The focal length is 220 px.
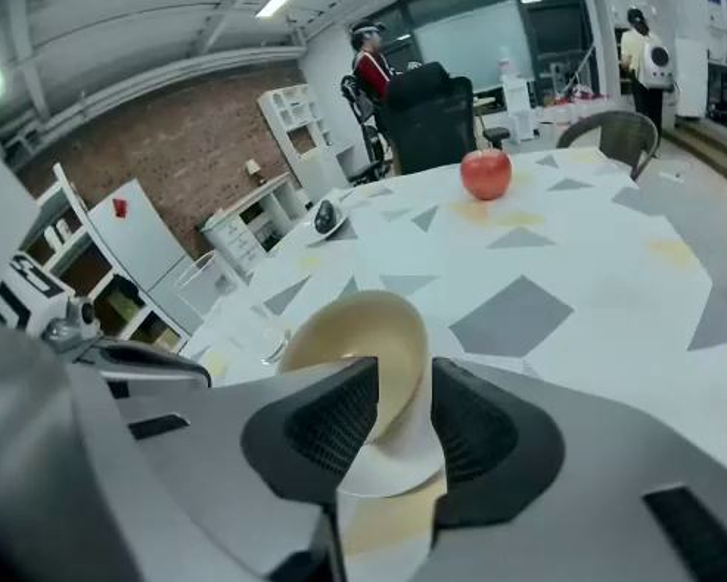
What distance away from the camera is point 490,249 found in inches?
8.60

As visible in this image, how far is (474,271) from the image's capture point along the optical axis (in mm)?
211

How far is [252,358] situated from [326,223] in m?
0.265

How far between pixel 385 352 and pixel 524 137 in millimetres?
3351

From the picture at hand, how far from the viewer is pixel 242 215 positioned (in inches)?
105.56

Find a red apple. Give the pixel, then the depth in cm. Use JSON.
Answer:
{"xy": [485, 174], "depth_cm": 24.9}

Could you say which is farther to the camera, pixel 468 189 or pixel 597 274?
pixel 468 189

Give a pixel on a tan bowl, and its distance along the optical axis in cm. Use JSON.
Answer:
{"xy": [360, 332], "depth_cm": 19.1}

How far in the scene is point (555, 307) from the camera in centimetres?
14.1

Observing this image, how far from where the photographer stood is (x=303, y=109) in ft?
9.613

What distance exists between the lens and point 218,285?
198mm

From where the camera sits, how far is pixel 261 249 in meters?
2.567

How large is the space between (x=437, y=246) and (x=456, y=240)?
2.6cm

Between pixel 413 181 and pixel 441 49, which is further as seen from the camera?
pixel 441 49

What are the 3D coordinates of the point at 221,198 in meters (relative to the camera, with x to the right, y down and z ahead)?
(-1.873, -1.110, 2.572)

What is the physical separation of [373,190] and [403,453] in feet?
1.743

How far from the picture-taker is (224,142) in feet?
7.951

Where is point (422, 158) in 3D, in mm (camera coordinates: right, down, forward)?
(294, -694, 1008)

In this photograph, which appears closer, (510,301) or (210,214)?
(510,301)
